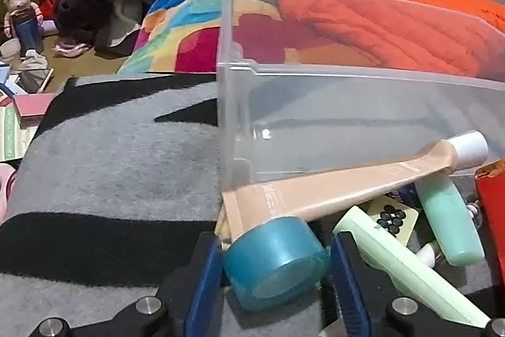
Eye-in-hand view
After a 180-degree roll of the camera about its lens axis, is the mint tube @ <447, 226> pictured to the left or right of the teal tape roll? -> left
Suppose another picture is butted against this photo's left edge. Is the mint tube @ <447, 226> nearer that shared border than the opposite edge? -> no
